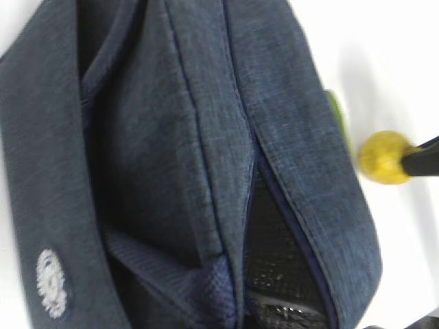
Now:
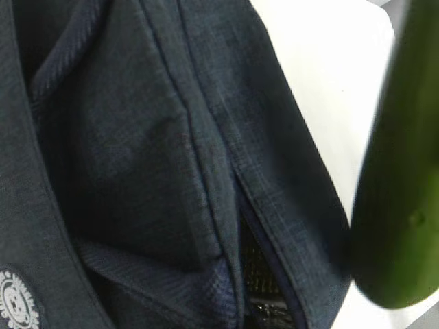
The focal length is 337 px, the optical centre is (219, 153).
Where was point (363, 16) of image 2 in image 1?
out of view
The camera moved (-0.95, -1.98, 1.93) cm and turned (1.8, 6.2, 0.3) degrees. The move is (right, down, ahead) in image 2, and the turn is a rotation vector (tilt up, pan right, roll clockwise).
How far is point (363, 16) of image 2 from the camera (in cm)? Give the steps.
In image 1: out of view, so can't triangulate
Depth by eye ~ 73.0 cm
